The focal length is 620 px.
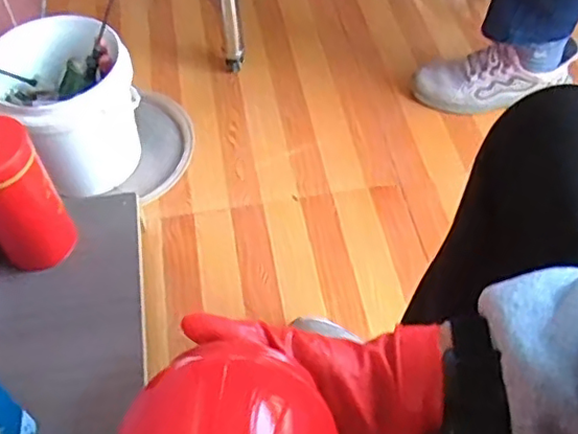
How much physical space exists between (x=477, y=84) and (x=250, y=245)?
1.599 feet

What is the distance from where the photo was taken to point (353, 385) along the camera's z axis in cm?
36.6

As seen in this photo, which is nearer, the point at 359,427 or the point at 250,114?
the point at 359,427

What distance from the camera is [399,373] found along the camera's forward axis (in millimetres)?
367

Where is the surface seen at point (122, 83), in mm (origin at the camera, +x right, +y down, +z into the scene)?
(-257, -207, 954)

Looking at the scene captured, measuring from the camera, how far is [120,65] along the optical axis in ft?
3.102

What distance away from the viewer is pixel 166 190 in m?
1.002

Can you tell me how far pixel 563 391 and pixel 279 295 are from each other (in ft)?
1.915

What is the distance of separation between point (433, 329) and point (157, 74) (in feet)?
3.124

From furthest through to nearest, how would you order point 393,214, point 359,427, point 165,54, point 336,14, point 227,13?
point 336,14
point 165,54
point 227,13
point 393,214
point 359,427

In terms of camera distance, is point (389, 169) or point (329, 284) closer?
point (329, 284)

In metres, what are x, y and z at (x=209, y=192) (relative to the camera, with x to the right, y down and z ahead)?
(-0.130, -0.039, 1.018)

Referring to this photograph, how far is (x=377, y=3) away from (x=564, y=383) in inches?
46.92

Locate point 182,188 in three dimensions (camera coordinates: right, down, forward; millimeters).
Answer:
(-176, -46, 1019)

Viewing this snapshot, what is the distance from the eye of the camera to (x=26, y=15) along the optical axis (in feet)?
3.868

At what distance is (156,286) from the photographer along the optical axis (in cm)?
90.5

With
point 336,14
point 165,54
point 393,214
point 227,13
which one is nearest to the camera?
point 393,214

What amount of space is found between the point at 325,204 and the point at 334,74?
1.034ft

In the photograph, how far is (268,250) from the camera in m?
0.948

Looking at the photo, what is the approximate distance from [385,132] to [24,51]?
618 mm

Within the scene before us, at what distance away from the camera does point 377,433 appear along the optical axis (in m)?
0.370

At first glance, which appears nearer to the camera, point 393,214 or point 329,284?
point 329,284

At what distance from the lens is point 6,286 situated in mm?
824
